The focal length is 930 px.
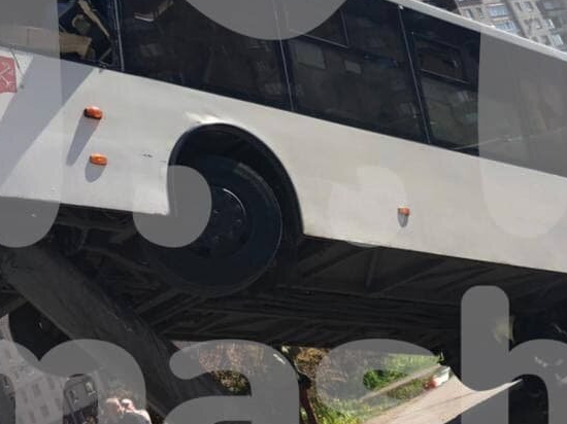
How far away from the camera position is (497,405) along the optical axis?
11586mm

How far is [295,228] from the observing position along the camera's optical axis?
643 cm

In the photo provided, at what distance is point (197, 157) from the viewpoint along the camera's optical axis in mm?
6151

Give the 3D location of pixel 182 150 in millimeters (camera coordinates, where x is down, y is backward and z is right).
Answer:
(-404, -6034, -660)

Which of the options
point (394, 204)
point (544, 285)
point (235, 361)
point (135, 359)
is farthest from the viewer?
point (235, 361)

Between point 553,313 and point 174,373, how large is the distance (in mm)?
6103

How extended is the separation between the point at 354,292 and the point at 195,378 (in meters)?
2.15

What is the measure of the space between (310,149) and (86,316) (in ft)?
6.77

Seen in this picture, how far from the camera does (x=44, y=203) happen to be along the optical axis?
5274 mm

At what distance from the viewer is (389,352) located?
37.9 feet

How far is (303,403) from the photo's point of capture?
17348mm

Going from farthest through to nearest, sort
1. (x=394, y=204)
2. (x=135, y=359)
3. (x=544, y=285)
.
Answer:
(x=544, y=285) → (x=394, y=204) → (x=135, y=359)

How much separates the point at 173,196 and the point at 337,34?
99.4 inches

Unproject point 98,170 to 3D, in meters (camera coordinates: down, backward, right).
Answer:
(-0.25, -5.48, -1.10)

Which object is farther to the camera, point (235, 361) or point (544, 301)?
point (235, 361)

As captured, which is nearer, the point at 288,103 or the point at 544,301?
the point at 288,103

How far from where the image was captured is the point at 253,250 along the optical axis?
6.18m

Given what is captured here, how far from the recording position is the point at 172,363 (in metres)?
6.26

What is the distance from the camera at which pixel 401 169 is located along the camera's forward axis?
302 inches

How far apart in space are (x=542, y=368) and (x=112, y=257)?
5.92 meters

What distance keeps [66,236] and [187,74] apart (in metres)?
1.34

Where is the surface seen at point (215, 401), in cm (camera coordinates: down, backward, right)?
(129, -636, -46)
